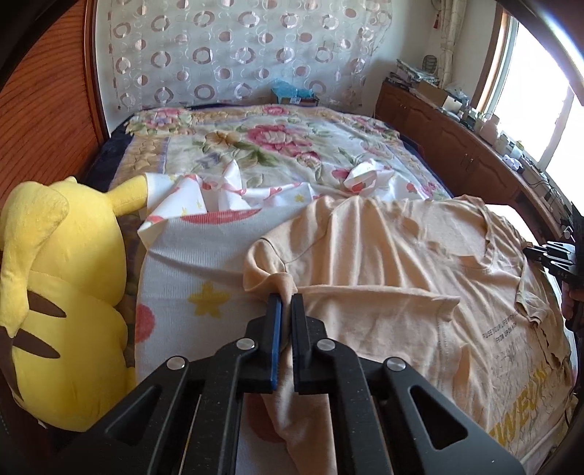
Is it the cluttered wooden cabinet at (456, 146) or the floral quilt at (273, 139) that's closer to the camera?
floral quilt

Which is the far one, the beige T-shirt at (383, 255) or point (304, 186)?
point (304, 186)

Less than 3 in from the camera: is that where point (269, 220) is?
no

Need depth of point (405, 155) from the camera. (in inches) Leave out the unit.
36.5

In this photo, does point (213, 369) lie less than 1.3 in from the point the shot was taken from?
no

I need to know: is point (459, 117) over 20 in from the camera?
yes

